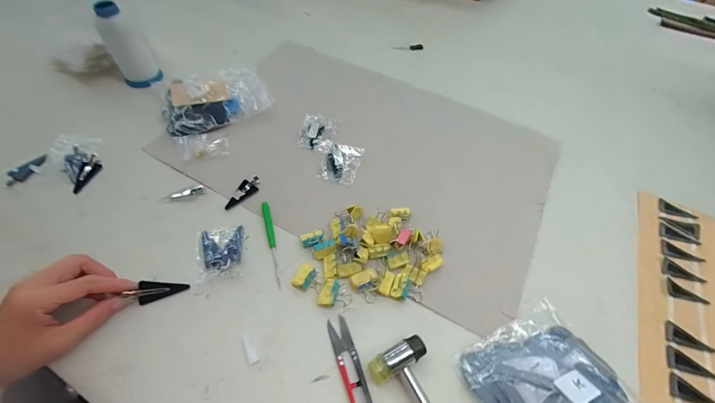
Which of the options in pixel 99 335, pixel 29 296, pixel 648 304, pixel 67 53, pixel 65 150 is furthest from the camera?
pixel 67 53

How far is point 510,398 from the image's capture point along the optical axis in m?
0.29

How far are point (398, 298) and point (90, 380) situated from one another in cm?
31.9

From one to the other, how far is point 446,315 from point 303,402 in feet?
0.57

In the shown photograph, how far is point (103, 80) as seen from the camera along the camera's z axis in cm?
57.3

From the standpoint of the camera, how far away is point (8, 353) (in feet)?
0.96

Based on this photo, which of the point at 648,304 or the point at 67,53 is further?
the point at 67,53

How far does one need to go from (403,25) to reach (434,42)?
0.08 m

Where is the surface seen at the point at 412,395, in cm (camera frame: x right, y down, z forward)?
(5.3, 18.9, 30.6)

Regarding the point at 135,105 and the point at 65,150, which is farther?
the point at 135,105

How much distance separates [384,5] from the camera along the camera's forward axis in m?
0.72

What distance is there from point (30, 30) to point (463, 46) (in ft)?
2.73

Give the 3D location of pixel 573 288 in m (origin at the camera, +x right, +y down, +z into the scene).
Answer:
(0.260, 0.105, 0.378)

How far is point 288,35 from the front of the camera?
764 mm

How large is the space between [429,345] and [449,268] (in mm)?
101

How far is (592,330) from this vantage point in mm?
346

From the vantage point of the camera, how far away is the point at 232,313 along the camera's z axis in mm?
348

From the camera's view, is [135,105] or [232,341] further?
[135,105]

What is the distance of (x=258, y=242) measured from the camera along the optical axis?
0.40 meters

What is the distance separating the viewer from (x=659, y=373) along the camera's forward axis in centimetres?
32.7

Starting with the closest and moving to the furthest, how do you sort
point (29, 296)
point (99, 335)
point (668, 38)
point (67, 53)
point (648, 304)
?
point (29, 296) → point (99, 335) → point (648, 304) → point (67, 53) → point (668, 38)

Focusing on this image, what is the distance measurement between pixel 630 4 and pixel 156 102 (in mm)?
1053

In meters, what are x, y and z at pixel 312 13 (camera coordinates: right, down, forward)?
(-0.104, -0.430, 0.717)
